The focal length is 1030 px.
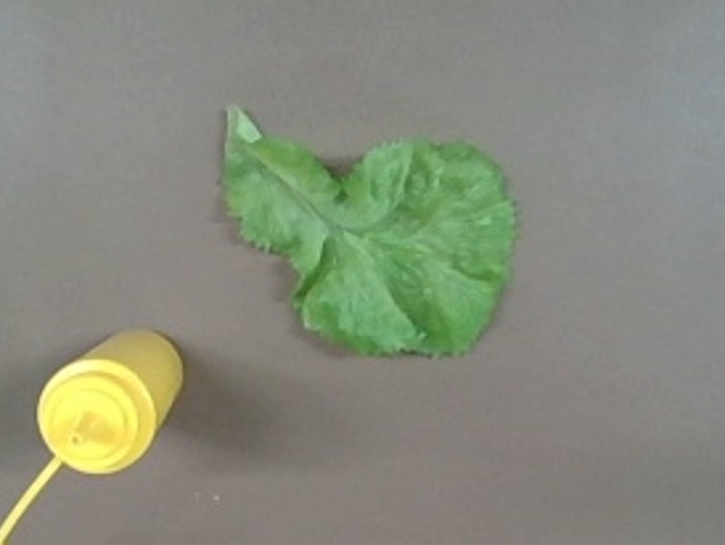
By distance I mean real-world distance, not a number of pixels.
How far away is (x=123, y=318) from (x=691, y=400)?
31.1 centimetres

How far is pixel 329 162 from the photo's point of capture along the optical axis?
54.5cm

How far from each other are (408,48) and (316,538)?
26.4 centimetres

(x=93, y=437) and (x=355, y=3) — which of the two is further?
(x=355, y=3)

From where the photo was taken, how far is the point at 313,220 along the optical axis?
1.765ft

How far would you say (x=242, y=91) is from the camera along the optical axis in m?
0.539

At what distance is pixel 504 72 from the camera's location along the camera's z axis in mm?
548

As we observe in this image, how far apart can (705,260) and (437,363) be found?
0.151m

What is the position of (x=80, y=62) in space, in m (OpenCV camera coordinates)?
(-0.145, -0.106, 0.533)

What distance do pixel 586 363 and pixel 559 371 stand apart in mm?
15

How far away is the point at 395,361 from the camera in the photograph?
0.553m

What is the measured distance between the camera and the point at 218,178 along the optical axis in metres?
0.541

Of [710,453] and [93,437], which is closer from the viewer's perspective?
[93,437]

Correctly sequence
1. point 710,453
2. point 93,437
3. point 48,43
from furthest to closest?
point 710,453, point 48,43, point 93,437

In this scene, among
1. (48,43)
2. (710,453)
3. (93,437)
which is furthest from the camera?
(710,453)

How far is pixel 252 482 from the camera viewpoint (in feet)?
1.811

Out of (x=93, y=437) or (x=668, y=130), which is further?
(x=668, y=130)

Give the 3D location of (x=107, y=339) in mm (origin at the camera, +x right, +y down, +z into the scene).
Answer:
(-132, 35, 524)

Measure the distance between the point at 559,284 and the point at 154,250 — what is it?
215mm

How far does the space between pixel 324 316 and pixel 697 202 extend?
0.205m

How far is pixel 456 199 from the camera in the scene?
0.542 metres

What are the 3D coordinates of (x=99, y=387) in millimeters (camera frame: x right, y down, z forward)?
(-103, 45, 394)

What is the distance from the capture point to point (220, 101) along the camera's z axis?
1.769 feet
